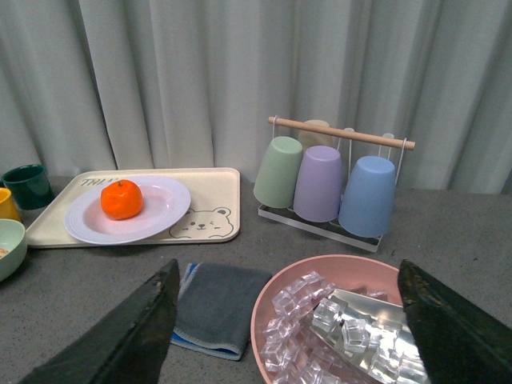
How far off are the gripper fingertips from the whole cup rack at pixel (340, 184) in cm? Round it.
42cm
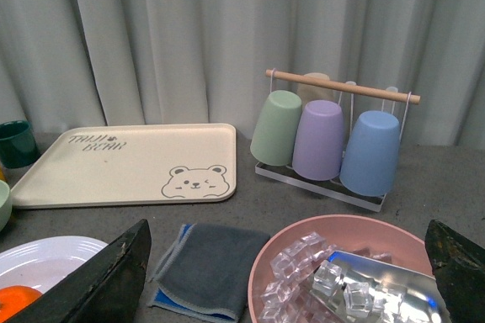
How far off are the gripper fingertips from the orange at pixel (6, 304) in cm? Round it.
36cm
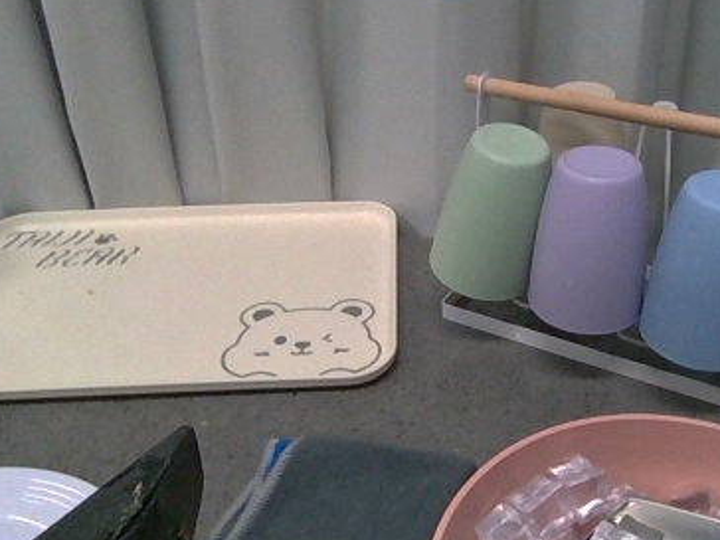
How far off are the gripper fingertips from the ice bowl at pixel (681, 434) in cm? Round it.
30cm
